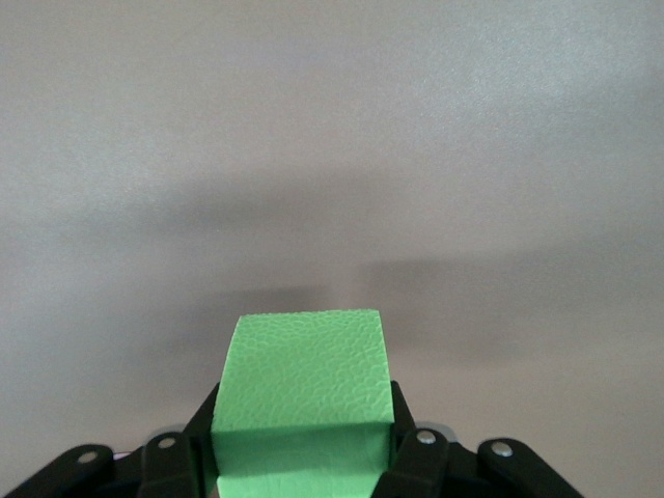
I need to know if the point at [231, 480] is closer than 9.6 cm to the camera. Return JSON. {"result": false}
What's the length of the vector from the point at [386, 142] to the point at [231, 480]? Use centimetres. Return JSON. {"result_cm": 18.0}
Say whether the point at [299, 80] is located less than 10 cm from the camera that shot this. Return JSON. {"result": false}
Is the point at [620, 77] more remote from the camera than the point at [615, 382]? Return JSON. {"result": false}
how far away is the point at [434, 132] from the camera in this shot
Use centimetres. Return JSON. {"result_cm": 22.5}
